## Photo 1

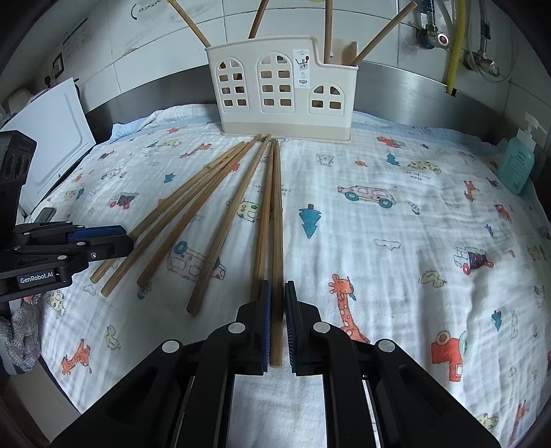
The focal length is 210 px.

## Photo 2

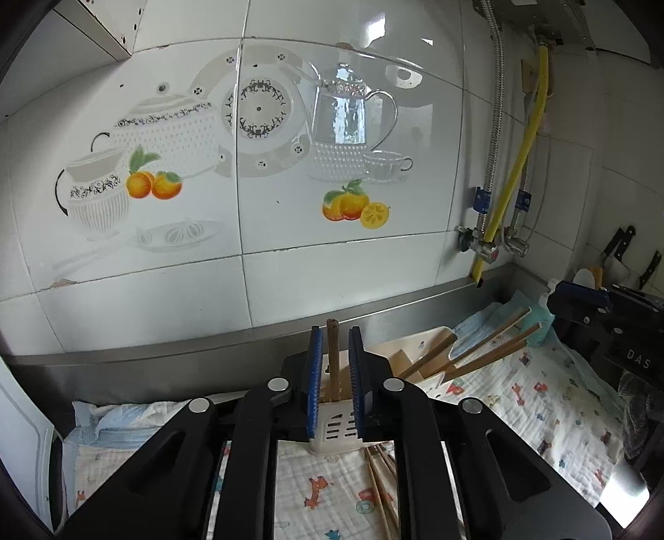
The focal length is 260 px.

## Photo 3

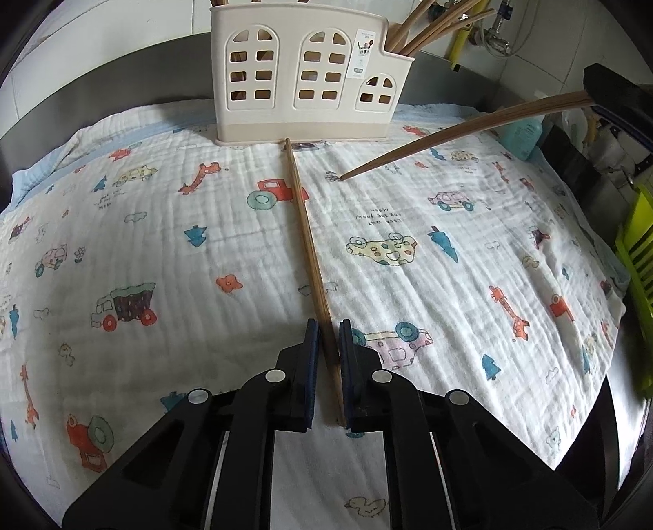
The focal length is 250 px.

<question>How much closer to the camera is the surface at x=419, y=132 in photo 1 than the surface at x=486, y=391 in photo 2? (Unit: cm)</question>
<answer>5.8 cm</answer>
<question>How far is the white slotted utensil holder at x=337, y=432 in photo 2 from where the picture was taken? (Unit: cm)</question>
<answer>25.0 cm</answer>
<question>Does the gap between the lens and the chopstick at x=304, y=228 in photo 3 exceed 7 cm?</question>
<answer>yep</answer>
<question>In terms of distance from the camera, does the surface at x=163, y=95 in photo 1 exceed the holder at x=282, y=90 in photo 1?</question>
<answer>yep</answer>
